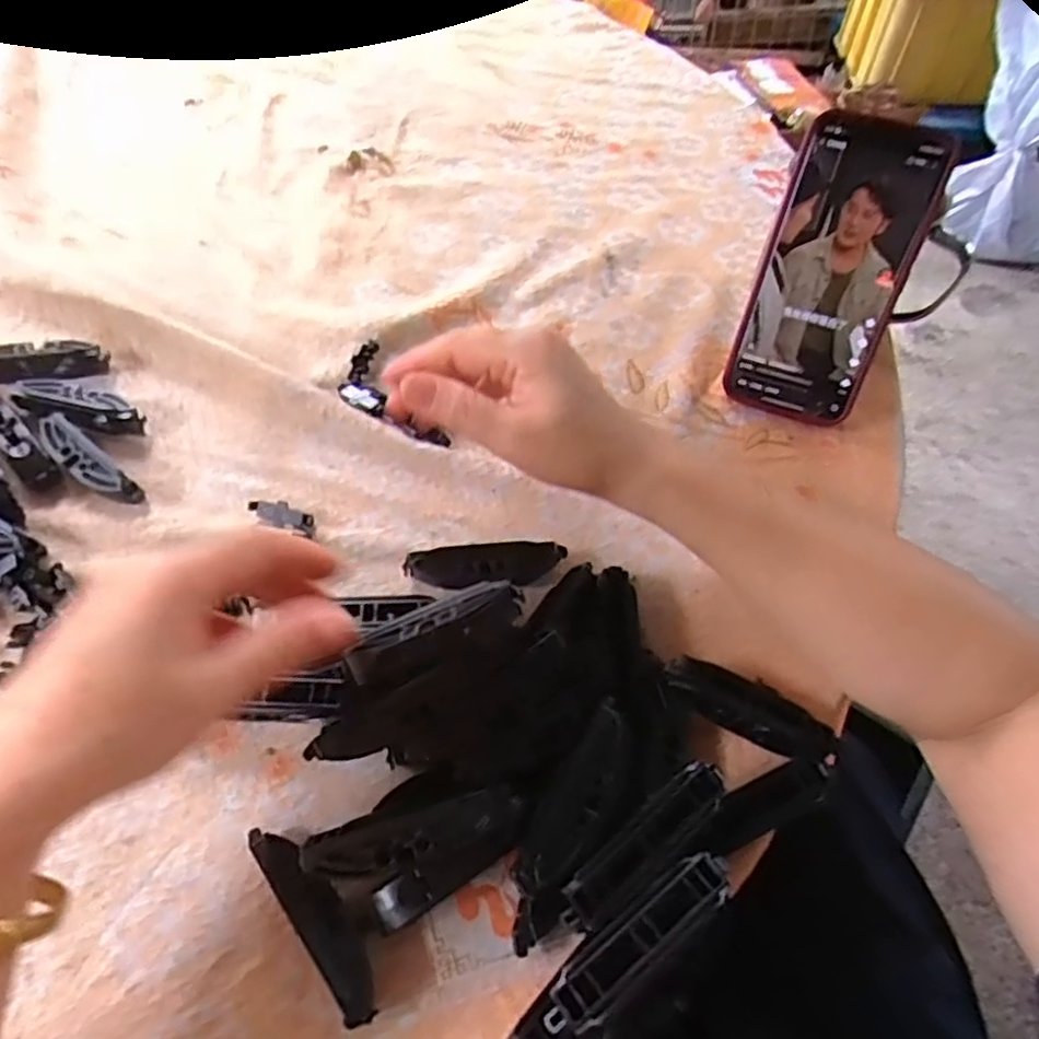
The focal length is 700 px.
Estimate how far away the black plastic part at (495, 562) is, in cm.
35.5
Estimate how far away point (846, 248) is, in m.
0.381
